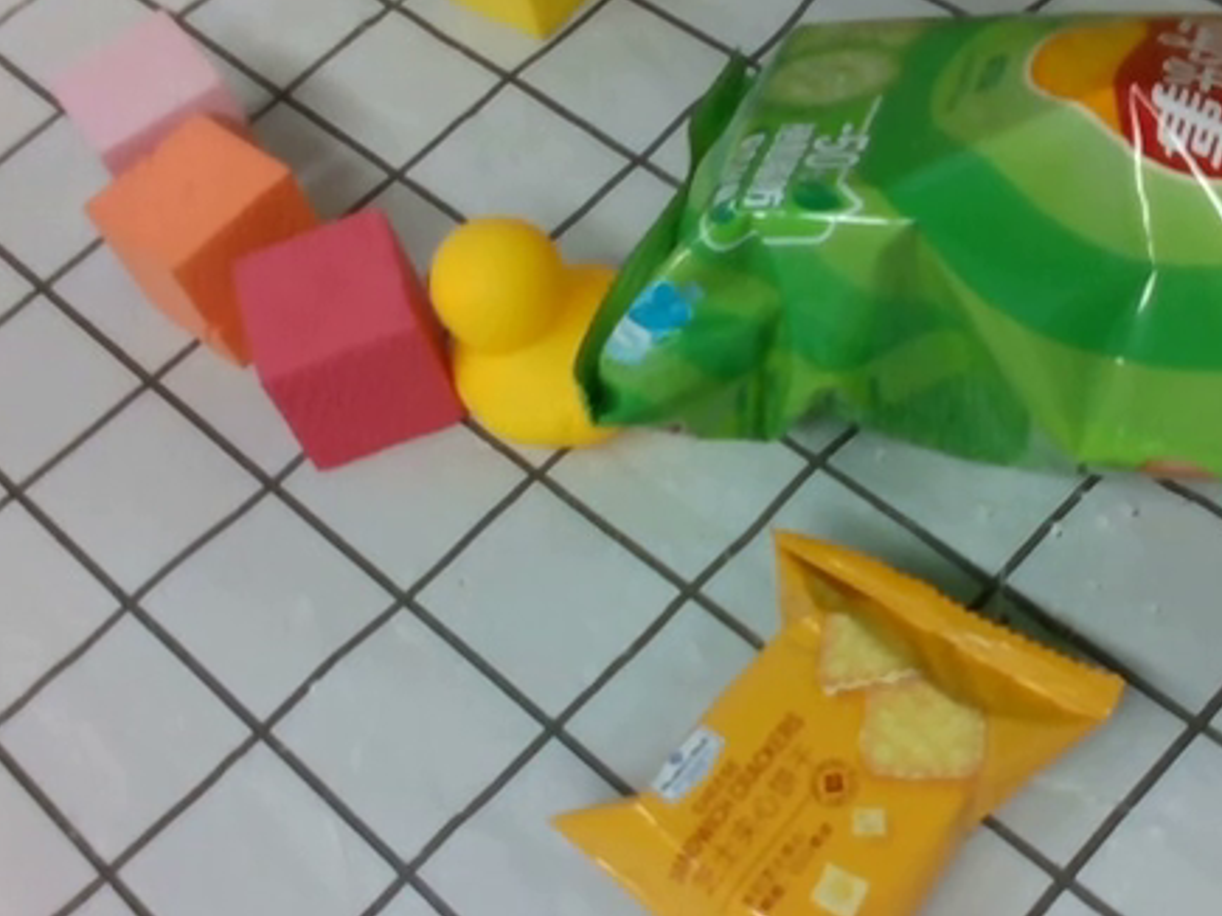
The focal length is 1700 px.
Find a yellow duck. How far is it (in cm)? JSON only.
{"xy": [512, 307], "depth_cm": 35.2}
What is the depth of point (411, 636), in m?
0.349
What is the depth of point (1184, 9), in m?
0.404
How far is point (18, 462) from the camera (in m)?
0.391
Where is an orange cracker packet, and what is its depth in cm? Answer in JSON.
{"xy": [802, 824], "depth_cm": 28.6}
